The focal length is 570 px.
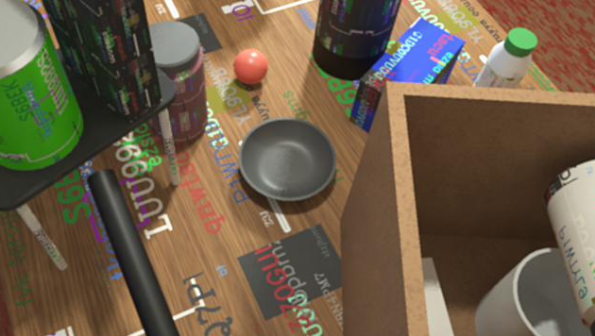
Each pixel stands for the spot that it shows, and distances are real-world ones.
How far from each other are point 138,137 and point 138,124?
0.17 m

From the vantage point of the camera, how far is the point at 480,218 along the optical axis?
0.55 meters

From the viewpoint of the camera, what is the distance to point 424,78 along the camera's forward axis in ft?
1.96

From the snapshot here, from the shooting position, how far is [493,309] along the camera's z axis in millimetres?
501

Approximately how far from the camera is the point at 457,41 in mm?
630

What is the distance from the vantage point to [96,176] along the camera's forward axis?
425mm

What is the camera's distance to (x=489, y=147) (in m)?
0.45

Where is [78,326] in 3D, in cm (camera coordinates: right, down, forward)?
(-19.6, 14.2, 50.8)

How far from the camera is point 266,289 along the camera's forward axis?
54.2 centimetres

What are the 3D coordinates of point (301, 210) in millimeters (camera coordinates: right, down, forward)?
(4, 44, 588)

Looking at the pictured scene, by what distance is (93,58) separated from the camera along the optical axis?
409 millimetres

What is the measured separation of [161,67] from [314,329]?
276 millimetres
